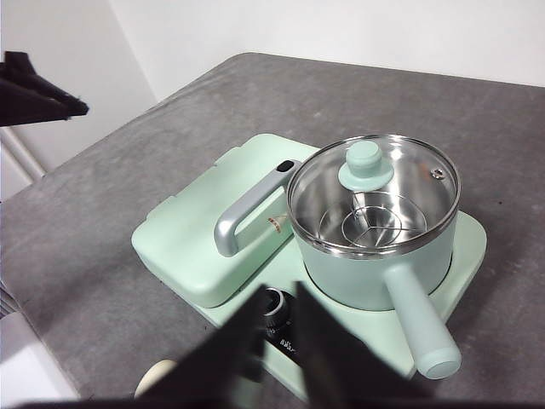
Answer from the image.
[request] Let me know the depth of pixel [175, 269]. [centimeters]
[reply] Maybe 41.7 centimeters.
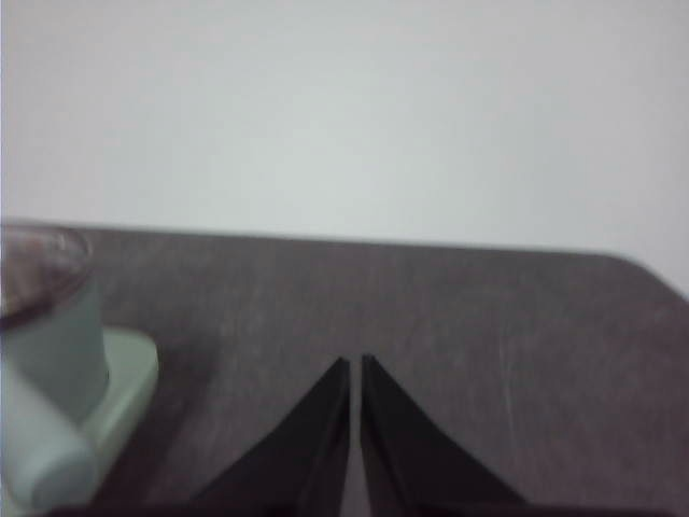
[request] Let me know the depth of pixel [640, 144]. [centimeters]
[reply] Maybe 68.9 centimeters.
